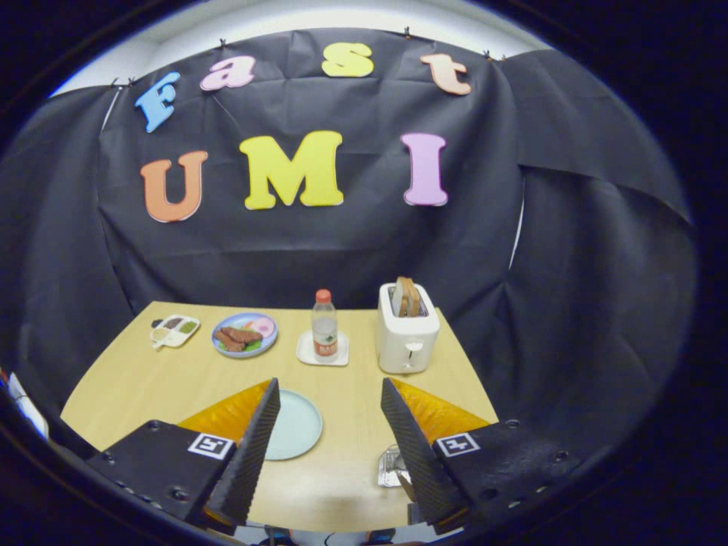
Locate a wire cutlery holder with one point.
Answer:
(389, 465)

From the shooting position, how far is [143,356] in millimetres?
464

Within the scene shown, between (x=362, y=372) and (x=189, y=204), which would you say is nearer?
(x=362, y=372)

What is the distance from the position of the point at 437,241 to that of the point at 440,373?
0.563 m

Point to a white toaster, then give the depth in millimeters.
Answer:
(406,333), 486 millimeters

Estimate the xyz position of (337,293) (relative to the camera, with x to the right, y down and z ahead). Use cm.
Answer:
(-10.0, 9.2, 93.5)

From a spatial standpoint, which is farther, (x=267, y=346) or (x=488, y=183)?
(x=488, y=183)

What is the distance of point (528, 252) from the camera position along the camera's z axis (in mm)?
814

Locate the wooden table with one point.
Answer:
(341, 470)

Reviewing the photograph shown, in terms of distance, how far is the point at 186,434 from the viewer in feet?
0.173

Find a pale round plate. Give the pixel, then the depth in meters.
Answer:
[299, 425], 0.390 meters

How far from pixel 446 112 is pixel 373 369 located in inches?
40.76

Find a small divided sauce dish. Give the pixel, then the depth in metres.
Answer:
[174,331], 0.590 metres

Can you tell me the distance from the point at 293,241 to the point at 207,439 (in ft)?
2.735

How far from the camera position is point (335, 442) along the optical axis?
36.1 cm

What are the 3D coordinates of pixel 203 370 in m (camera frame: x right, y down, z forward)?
(-0.416, 0.299, 0.493)

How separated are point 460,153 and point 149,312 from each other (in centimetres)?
141.2

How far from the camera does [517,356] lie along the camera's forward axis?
0.822m

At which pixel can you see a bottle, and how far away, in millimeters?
[324,324], 521 millimeters

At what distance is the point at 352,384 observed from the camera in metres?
0.525

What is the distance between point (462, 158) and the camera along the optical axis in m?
0.776

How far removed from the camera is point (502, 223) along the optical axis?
88.2cm

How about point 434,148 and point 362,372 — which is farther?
point 434,148
